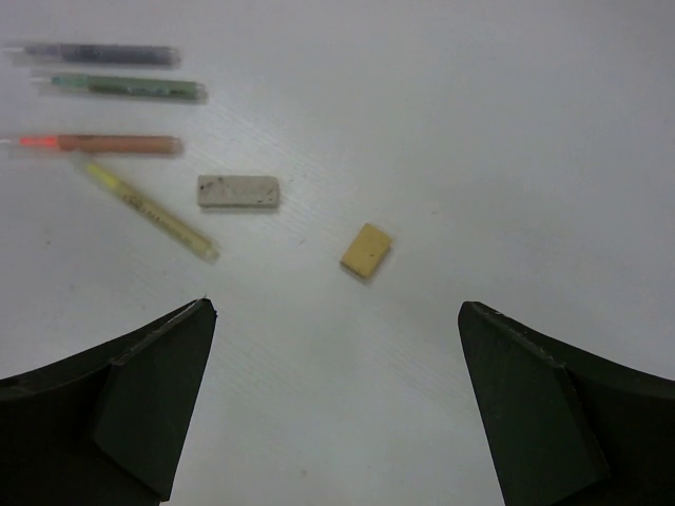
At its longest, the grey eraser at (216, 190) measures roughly 5.4 cm.
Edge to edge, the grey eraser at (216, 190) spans 2.1 cm.
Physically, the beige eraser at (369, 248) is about 3.3 cm in length.
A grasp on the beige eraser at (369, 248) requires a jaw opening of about 2.3 cm.
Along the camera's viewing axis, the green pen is 29.2 cm out.
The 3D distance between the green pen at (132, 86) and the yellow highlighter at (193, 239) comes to 12.2 cm.
